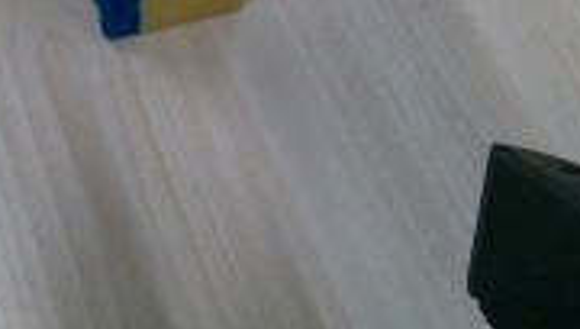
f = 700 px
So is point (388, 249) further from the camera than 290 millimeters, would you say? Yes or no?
no
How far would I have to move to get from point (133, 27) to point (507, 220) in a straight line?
Straight line: 9.3 centimeters.
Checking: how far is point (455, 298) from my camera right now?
Looks like 15.4 centimeters.
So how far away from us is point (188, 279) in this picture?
About 14.6 centimeters.
